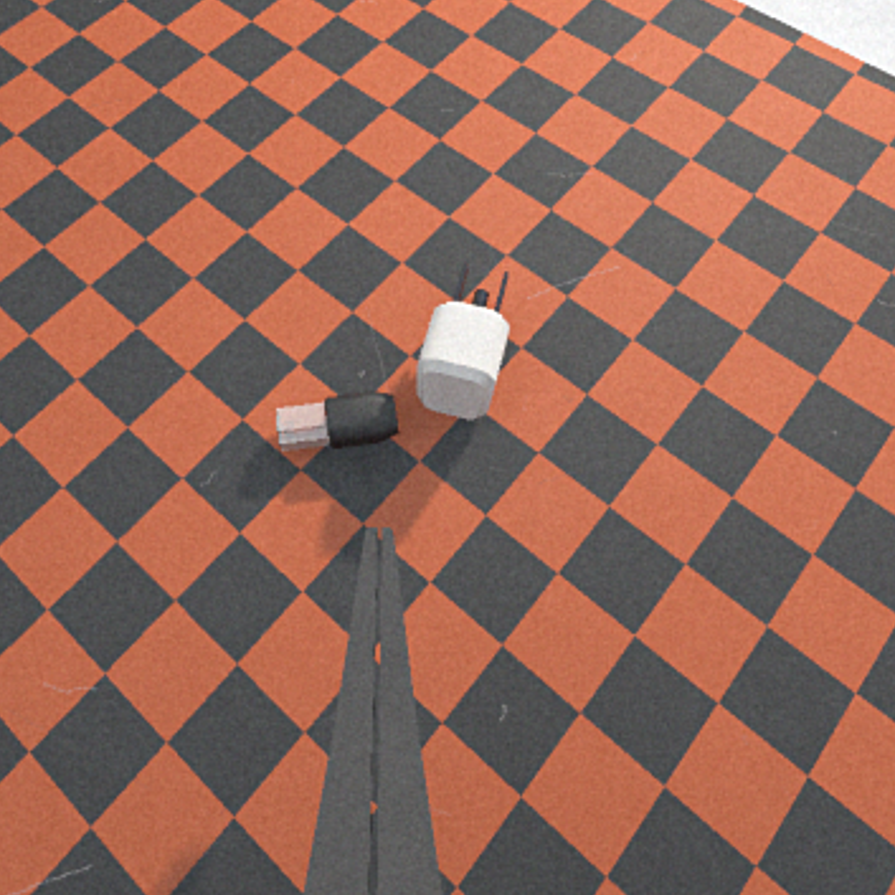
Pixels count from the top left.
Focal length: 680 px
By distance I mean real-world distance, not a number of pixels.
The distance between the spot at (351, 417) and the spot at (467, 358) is 0.039 m.
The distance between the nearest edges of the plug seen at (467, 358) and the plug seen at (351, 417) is 0.007 m.
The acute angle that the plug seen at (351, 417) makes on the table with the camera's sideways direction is 10 degrees.
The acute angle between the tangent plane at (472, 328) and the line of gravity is 89 degrees.
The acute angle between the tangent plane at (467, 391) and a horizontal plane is 89 degrees.
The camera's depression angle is 70 degrees.
